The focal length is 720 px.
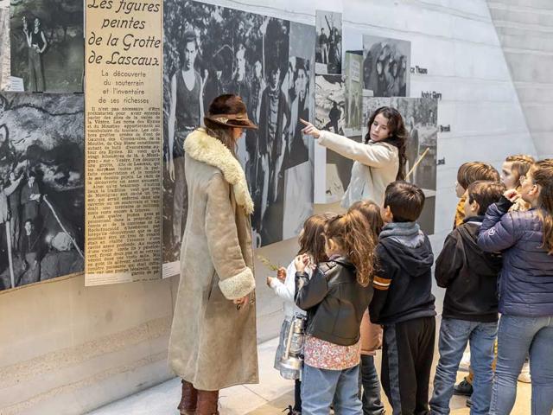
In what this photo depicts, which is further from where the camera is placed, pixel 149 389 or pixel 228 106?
pixel 149 389

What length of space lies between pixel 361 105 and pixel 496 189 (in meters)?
2.10

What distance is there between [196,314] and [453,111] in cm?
463

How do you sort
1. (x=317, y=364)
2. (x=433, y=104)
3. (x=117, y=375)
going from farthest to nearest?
(x=433, y=104) > (x=117, y=375) > (x=317, y=364)

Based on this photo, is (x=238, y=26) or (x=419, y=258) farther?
(x=238, y=26)

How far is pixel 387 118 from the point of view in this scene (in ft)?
15.2

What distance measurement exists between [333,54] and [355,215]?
2.41m

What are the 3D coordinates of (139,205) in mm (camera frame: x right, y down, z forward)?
(-757, -12, 4000)

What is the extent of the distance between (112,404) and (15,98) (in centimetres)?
189

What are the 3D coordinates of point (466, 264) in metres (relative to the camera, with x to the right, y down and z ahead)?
(1.03, 0.31, 3.92)

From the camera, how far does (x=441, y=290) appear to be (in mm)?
7367

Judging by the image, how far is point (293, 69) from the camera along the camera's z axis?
510 centimetres

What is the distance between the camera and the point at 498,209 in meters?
3.77

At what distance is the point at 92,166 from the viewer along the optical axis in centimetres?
377

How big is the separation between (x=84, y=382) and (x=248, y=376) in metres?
0.94

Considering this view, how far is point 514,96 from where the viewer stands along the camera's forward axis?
873 centimetres

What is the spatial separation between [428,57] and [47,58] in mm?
4427

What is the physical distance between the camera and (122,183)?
389 centimetres

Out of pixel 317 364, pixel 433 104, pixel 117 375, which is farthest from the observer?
pixel 433 104

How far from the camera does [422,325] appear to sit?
12.5ft

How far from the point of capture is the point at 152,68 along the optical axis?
13.0ft

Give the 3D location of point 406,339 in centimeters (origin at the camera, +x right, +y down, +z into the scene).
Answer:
(68, 69, 377)

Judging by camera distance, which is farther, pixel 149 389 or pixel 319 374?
pixel 149 389
